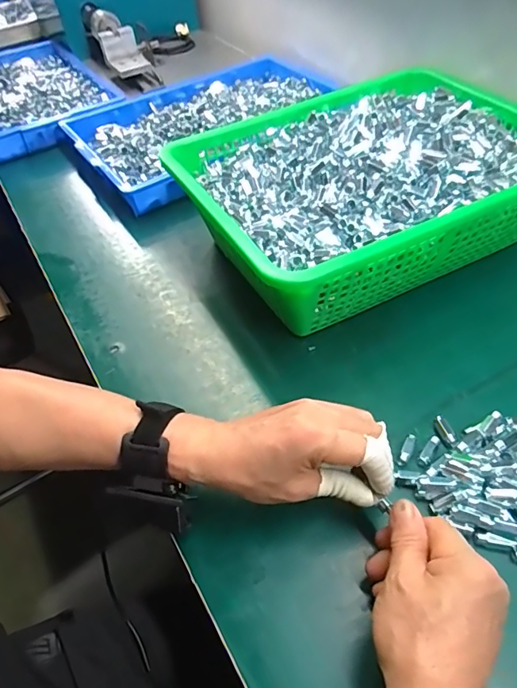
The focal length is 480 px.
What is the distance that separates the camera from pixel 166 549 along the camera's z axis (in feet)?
3.498

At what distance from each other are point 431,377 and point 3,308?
94.5 centimetres

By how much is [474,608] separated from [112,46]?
1.083 metres

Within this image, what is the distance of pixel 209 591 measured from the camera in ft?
1.131

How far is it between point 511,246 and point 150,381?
0.449 meters

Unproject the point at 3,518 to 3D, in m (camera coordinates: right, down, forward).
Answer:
(-0.644, 0.444, 1.188)

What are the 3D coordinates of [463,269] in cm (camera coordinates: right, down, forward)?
(23.8, -8.5, 56.8)

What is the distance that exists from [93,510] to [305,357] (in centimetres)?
90.6

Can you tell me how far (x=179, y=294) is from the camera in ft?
1.916

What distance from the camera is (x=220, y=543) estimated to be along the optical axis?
1.218 feet

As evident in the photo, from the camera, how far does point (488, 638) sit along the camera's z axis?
0.259 m

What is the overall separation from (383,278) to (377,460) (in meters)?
0.220

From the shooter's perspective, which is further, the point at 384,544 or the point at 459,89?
the point at 459,89

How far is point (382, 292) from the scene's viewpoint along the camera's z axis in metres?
0.507

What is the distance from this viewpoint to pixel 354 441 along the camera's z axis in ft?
1.040

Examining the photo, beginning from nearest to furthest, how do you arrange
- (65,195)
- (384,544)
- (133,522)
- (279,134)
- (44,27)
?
(384,544) < (279,134) < (65,195) < (133,522) < (44,27)

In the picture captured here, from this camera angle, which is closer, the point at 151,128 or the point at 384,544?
the point at 384,544

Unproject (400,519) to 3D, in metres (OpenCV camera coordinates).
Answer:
(0.096, 0.119, 0.314)

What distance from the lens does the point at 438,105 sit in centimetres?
60.4

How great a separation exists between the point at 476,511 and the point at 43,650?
0.418m

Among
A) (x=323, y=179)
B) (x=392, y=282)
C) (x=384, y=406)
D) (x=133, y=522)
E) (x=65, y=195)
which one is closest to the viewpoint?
(x=384, y=406)

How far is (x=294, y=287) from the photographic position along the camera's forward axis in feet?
1.400

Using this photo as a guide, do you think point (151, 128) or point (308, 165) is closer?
point (308, 165)
